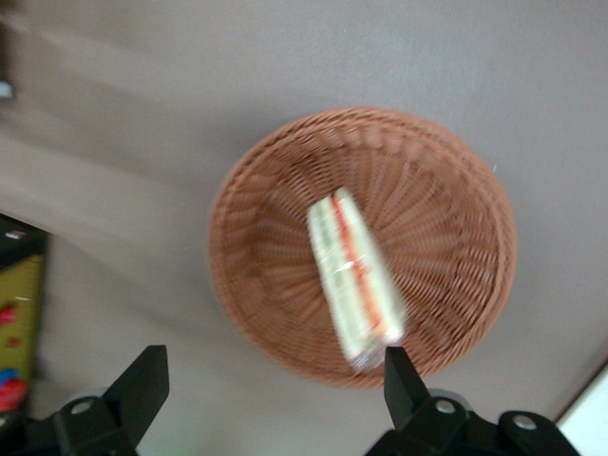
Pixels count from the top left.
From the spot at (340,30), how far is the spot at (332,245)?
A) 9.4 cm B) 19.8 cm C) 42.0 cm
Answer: B)
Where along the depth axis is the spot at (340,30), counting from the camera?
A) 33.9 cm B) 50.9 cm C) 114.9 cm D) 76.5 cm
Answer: A)
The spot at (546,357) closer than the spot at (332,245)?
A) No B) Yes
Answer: A)
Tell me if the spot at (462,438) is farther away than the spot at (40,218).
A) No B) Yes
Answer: A)
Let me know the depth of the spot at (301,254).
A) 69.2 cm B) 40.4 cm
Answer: B)
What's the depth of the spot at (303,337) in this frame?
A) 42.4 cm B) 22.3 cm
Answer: A)
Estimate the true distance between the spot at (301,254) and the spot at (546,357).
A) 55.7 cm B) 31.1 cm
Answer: B)
